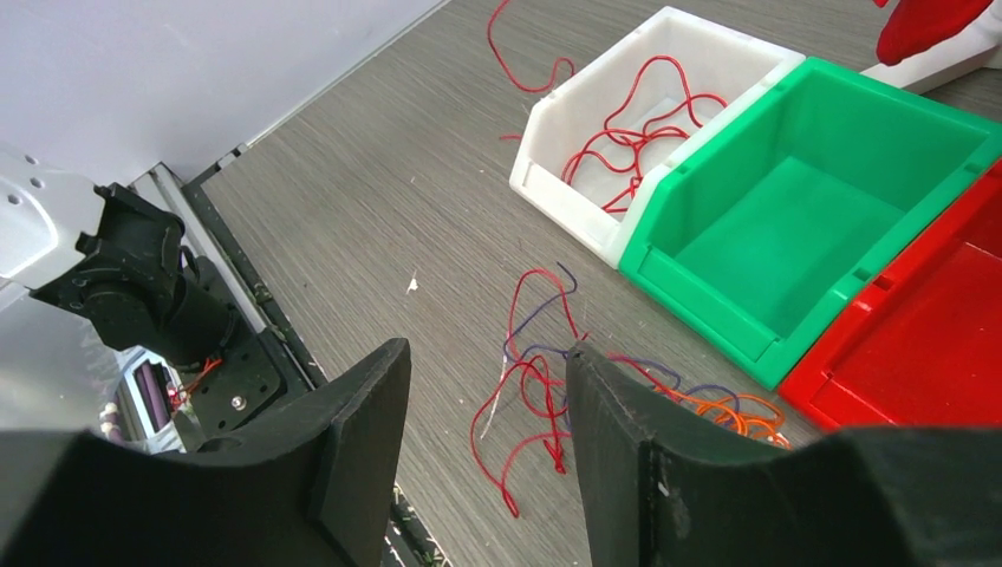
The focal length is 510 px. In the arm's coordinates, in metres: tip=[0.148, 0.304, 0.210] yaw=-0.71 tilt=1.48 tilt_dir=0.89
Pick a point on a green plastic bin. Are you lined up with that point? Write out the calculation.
Green plastic bin: pixel (798, 201)
Spot straight below the gripper: (578, 499)
Error right in the picture ≈ 0.177 m
Error up in the picture ≈ 0.190 m
Picture right, in the arm's axes = (cos(yaw), sin(yaw)) = (cos(-0.71), sin(-0.71)) = (0.758, -0.652)
Picture up, in the arm's axes = (-sin(yaw), cos(yaw)) = (0.652, 0.758)
Move = error right · picture right + error up · picture up = 0.177 · (0.758, -0.652) + 0.190 · (0.652, 0.758) = (0.258, 0.029) m
New position = tip + move = (0.148, 0.304) + (0.258, 0.029) = (0.406, 0.333) m
Distance to move = √(0.258² + 0.029²) = 0.260 m
Lined up (within 0.02 m)? 0.260 ≥ 0.02, so no
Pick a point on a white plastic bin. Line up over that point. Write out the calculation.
White plastic bin: pixel (735, 64)
Spot straight below the gripper: (578, 499)
Error right in the picture ≈ 0.150 m
Error up in the picture ≈ 0.275 m
Picture right, in the arm's axes = (cos(yaw), sin(yaw)) = (cos(-0.71), sin(-0.71)) = (0.758, -0.652)
Picture up, in the arm's axes = (-sin(yaw), cos(yaw)) = (0.652, 0.758)
Move = error right · picture right + error up · picture up = 0.150 · (0.758, -0.652) + 0.275 · (0.652, 0.758) = (0.293, 0.111) m
New position = tip + move = (0.148, 0.304) + (0.293, 0.111) = (0.441, 0.415) m
Distance to move = √(0.293² + 0.111²) = 0.313 m
Lined up already (within 0.02 m)? 0.313 ≥ 0.02, so no
